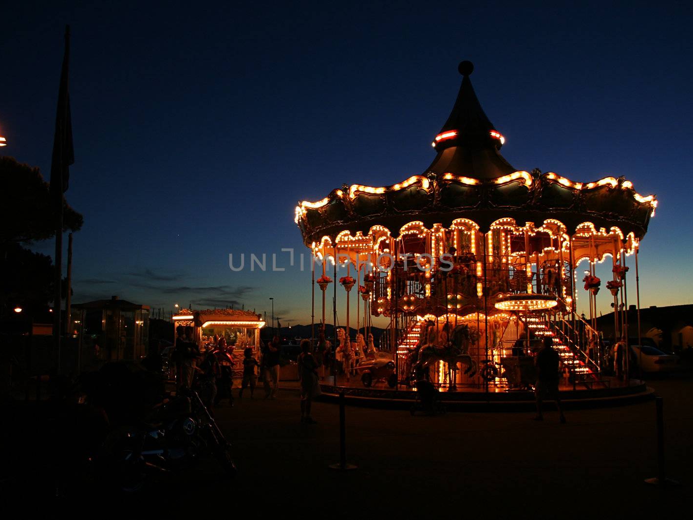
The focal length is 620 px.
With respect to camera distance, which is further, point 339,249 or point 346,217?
point 339,249

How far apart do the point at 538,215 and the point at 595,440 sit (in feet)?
22.6

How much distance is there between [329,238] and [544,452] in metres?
10.1

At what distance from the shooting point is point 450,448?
8258 millimetres

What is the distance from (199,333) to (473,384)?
733 inches

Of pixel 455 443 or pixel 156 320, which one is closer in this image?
pixel 455 443

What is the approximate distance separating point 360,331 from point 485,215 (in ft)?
28.6

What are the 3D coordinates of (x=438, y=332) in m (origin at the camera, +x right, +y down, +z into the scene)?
(2.34, 1.86, 15.96)

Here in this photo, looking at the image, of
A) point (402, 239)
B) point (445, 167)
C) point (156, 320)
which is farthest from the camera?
point (156, 320)

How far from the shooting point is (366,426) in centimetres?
1051

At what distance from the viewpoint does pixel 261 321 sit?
32.0m

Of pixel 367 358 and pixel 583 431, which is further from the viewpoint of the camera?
pixel 367 358

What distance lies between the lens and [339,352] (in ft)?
65.3

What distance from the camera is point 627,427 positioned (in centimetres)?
1013

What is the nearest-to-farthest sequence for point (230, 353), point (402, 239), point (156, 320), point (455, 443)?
point (455, 443)
point (402, 239)
point (230, 353)
point (156, 320)

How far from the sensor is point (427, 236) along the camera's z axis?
17.9 metres

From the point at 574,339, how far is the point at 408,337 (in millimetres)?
4642

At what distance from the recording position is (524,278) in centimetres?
1663

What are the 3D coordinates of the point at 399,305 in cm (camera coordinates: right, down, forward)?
(146, 125, 1714)

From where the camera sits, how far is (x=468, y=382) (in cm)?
1550

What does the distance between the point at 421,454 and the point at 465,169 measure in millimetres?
10359

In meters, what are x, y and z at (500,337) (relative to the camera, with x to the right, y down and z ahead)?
(4.16, 2.09, 16.88)

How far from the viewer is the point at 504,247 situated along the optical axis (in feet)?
57.0
